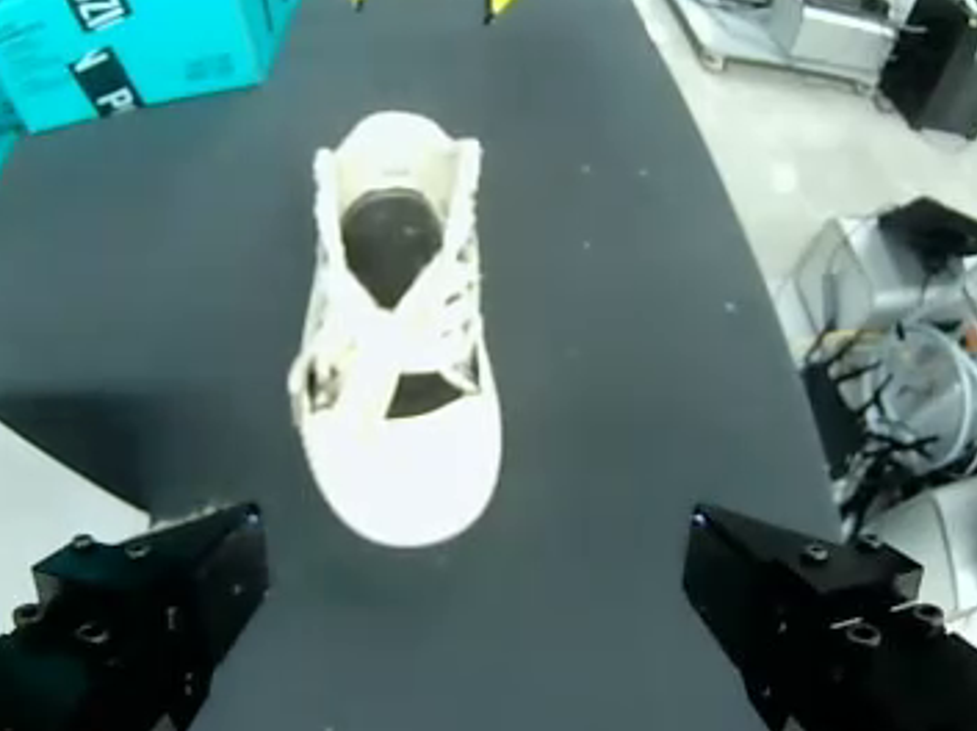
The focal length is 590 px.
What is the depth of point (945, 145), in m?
1.711
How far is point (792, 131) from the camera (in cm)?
164.2
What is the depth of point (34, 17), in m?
0.360
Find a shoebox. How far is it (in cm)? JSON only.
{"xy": [164, 4], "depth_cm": 39.0}
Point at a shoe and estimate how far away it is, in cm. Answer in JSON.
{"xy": [391, 377], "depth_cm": 24.7}
